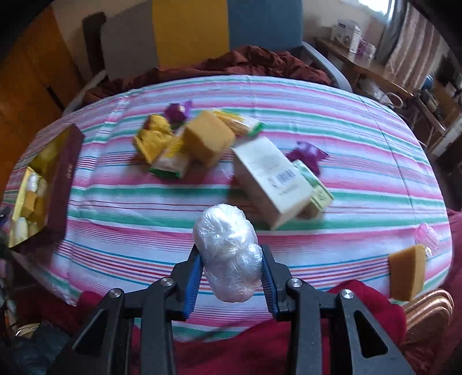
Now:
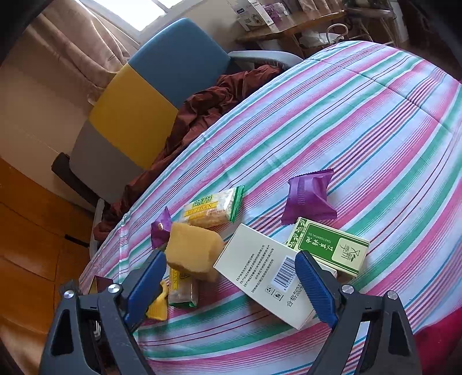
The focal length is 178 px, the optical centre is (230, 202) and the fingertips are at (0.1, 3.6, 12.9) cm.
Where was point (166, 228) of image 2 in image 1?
[184, 113]
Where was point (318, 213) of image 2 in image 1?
[309, 166]
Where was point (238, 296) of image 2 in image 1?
[222, 187]
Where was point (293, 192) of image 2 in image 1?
[301, 147]
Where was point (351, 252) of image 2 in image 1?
[322, 196]
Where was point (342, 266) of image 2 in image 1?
[313, 199]
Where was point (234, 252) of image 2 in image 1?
[252, 148]
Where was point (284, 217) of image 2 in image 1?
[287, 156]
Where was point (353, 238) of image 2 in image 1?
[326, 191]
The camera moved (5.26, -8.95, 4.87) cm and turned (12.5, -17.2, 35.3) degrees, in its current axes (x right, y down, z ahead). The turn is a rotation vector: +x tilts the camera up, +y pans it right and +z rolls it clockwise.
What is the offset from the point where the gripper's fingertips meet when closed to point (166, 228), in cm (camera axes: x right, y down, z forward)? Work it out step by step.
In image 1: (184, 113)
Lens distortion: too large to triangulate
Estimated depth: about 27.6 cm
Right of the camera: about -10.3 cm
Down from the camera: about 4.4 cm
Offset = (right, down, depth) - fingertips = (-10.3, 4.4, 27.6) - (0.1, 3.6, 12.9) = (-10.4, 0.8, 14.7) cm
Would closing now pinch that exact spot? no
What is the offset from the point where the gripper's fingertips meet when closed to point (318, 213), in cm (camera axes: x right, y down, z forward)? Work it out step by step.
In image 1: (309, 166)
Lens distortion: too large to triangulate
Estimated depth: about 15.2 cm
Right of the camera: about 8.2 cm
Down from the camera: about 1.0 cm
Offset = (right, down, depth) - fingertips = (8.2, 1.0, 15.2) - (0.1, 3.6, 12.9) = (8.1, -2.6, 2.3) cm
Would closing now pinch that exact spot? no
